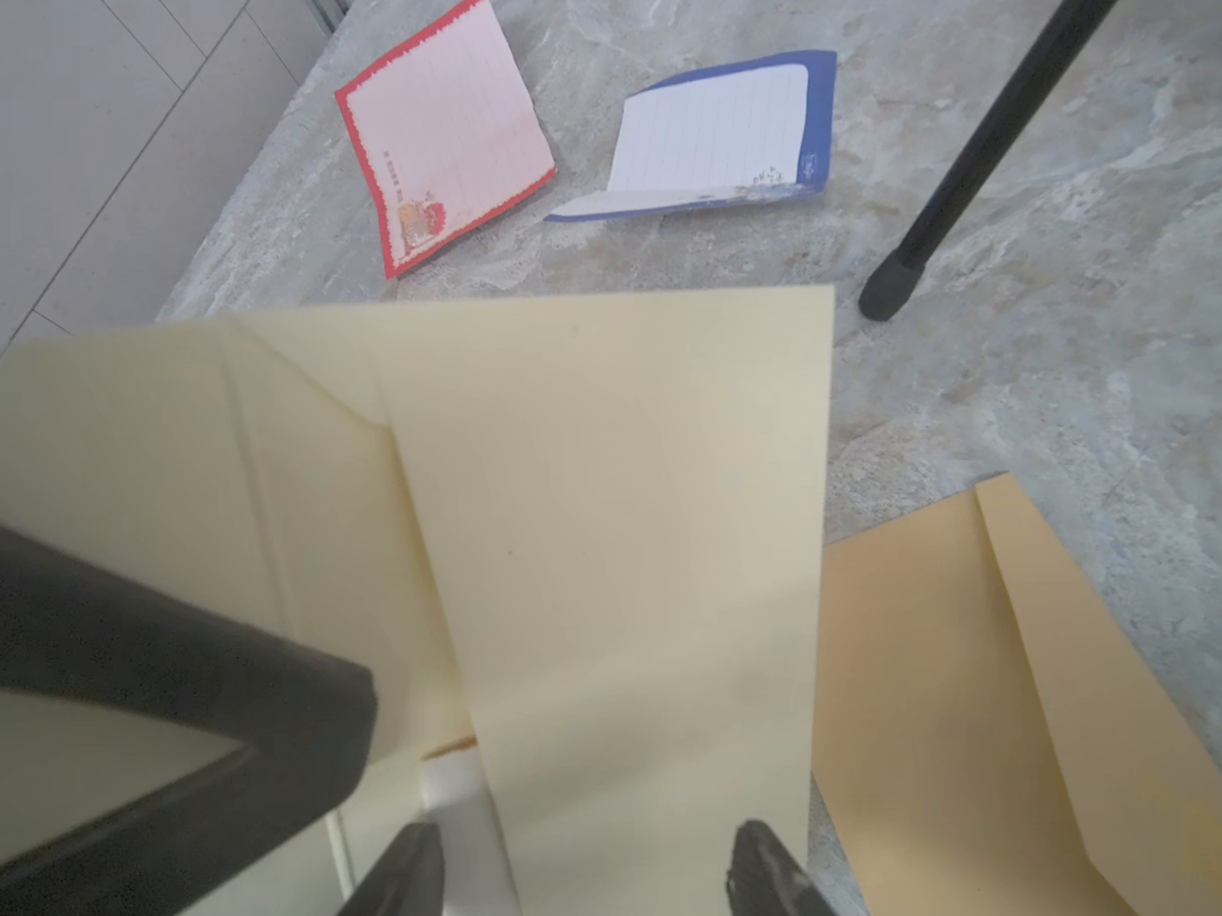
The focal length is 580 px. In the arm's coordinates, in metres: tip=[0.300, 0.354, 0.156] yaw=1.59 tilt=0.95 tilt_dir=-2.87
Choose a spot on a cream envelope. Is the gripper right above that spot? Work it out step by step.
Cream envelope: pixel (584, 520)
Going straight down, the gripper lands at: (711, 827)
Error right in the image ≈ 0.008 m, after correcting for the viewing angle (in raw pixels, the point is left of the landing spot)
Error up in the image ≈ 0.043 m
Image right, in the arm's axes = (cos(yaw), sin(yaw)) = (cos(1.59), sin(1.59)) = (-0.019, 1.000)
Image up, in the arm's axes = (-sin(yaw), cos(yaw)) = (-1.000, -0.019)
Move = error right * image right + error up * image up = 0.008 * (-0.019, 1.000) + 0.043 * (-1.000, -0.019) = (-0.043, 0.007) m
Goal = tip + move = (0.300, 0.354) + (-0.043, 0.007) = (0.257, 0.361) m
Length of the move = sqrt((-0.043)^2 + 0.007^2) = 0.044 m
Lined up (within 0.02 m)? 0.044 >= 0.02, so no
